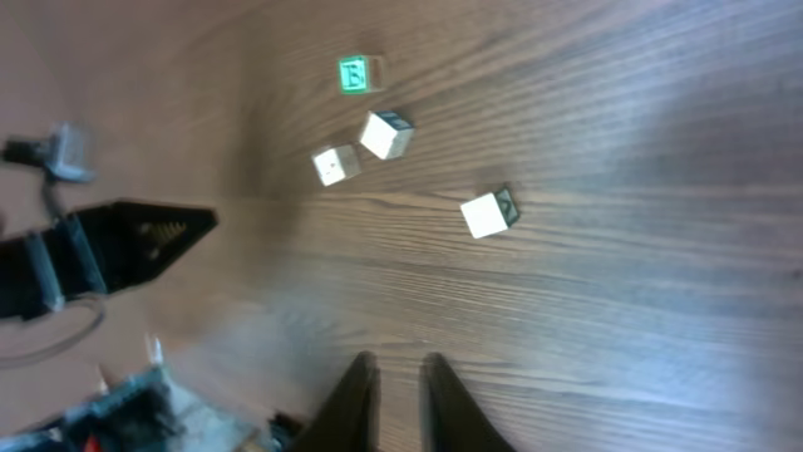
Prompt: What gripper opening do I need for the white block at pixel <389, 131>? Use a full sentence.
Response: Measured across, the white block at pixel <389, 131> comes to 41mm.

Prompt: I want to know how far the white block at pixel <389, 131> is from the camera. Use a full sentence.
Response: The camera is separated from the white block at pixel <389, 131> by 346mm.

